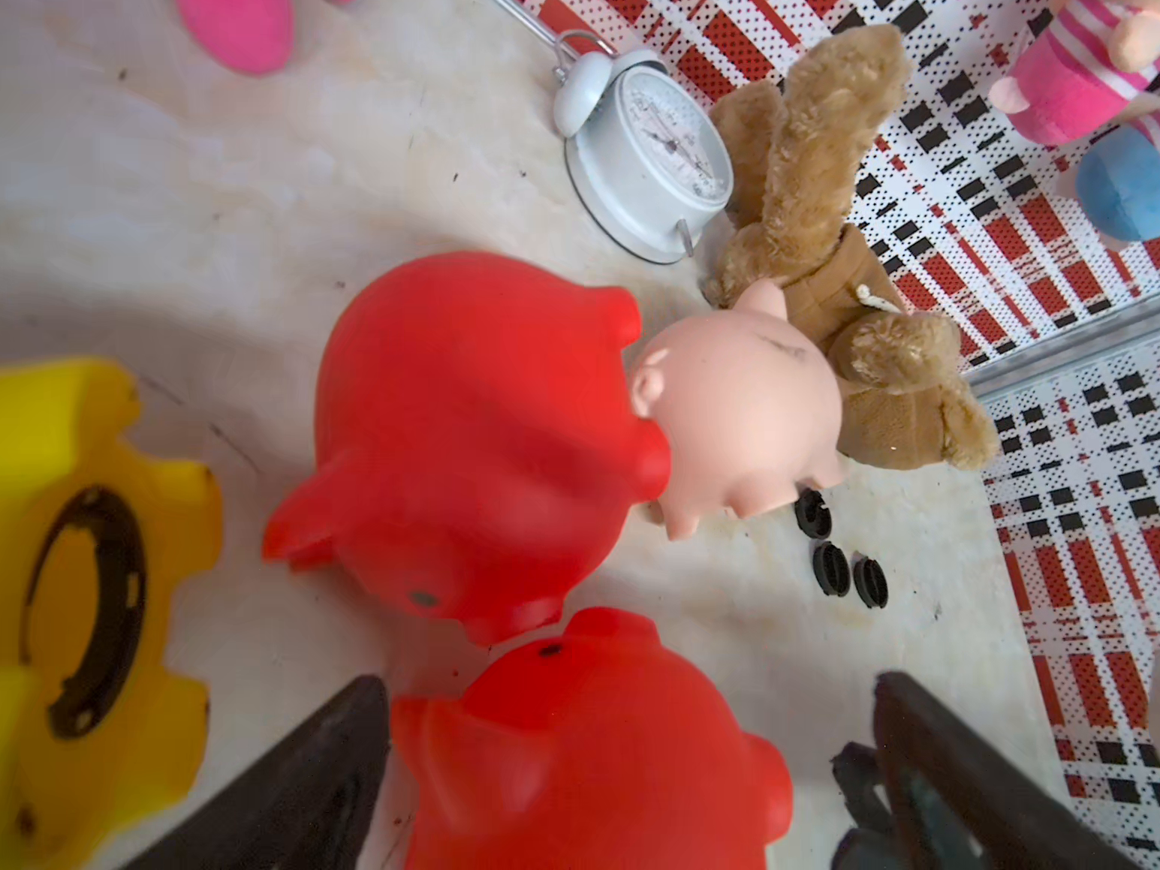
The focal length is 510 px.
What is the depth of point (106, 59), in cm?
19.2
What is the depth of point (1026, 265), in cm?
59.4
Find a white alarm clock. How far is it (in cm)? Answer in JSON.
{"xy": [647, 161], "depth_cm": 31.0}
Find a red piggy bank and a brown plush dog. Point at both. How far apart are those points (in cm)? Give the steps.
Red piggy bank: pixel (487, 455), depth: about 13.1 cm
Brown plush dog: pixel (797, 139), depth: about 30.1 cm
Gap in the image plane: about 21.4 cm
Depth gap = 30.1 - 13.1 = 17.0 cm
Total distance = sqrt(gap in the image plane^2 + depth gap^2) = sqrt(21.4^2 + 17.0^2) = 27.3 cm
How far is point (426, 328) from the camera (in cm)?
13.8
